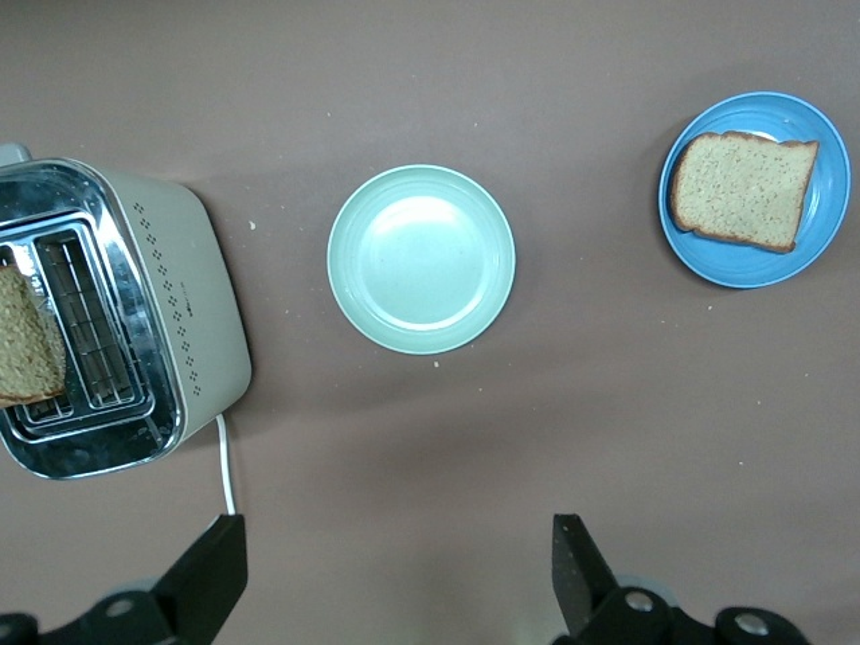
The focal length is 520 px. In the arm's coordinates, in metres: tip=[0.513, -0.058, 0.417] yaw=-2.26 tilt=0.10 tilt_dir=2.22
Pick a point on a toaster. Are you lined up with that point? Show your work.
Toaster: pixel (117, 251)
Spot straight below the gripper: (433, 313)
Error right in the picture ≈ -0.235 m
Error up in the picture ≈ 0.081 m
Picture right, in the arm's axes = (cos(yaw), sin(yaw)) = (cos(-2.26), sin(-2.26)) = (-0.636, -0.772)
Picture up, in the arm's axes = (-sin(yaw), cos(yaw)) = (0.772, -0.636)
Move = error right * picture right + error up * picture up = -0.235 * (-0.636, -0.772) + 0.081 * (0.772, -0.636) = (0.212, 0.130) m
Target = tip + move = (0.513, -0.058) + (0.212, 0.130) = (0.725, 0.072) m
Distance to move = sqrt(0.212^2 + 0.130^2) = 0.249 m
Lined up (within 0.02 m)? 0.249 >= 0.02, so no
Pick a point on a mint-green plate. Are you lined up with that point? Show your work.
Mint-green plate: pixel (422, 261)
Spot straight below the gripper: (433, 313)
Error right in the picture ≈ -0.012 m
Error up in the picture ≈ 0.057 m
Picture right, in the arm's axes = (cos(yaw), sin(yaw)) = (cos(-2.26), sin(-2.26)) = (-0.636, -0.772)
Picture up, in the arm's axes = (-sin(yaw), cos(yaw)) = (0.772, -0.636)
Move = error right * picture right + error up * picture up = -0.012 * (-0.636, -0.772) + 0.057 * (0.772, -0.636) = (0.052, -0.027) m
Target = tip + move = (0.513, -0.058) + (0.052, -0.027) = (0.565, -0.085) m
Distance to move = sqrt(0.052^2 + (-0.027)^2) = 0.059 m
Lined up (within 0.02 m)? 0.059 >= 0.02, so no
